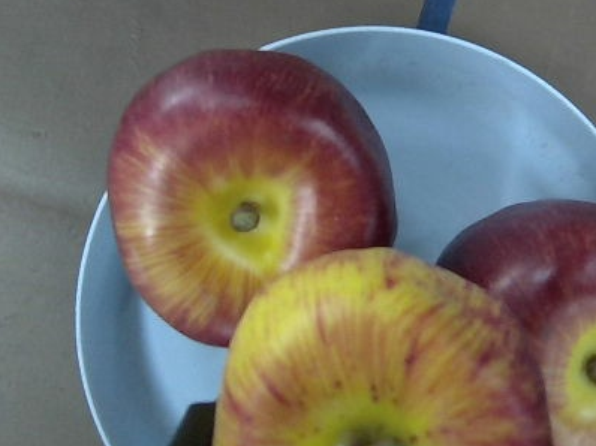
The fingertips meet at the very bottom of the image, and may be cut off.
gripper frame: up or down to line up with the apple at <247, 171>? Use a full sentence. In the tool frame, the vertical direction toward the apple at <247, 171> is up.
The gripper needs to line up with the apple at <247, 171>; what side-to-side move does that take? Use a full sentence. The left/right displacement of the apple at <247, 171> relative to the tool tip is 0.038 meters left.
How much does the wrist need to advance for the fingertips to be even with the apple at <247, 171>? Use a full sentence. The apple at <247, 171> lies ahead of the gripper tips, along the gripper axis, by 0.007 meters.
